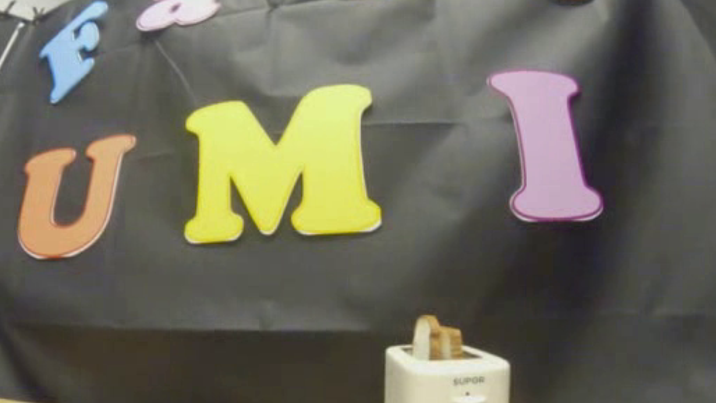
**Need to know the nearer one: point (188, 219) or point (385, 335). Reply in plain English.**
That would be point (385, 335).

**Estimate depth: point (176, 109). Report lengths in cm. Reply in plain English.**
Depth: 87.9 centimeters.

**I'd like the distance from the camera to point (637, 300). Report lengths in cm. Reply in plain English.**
Its depth is about 60.8 centimeters.

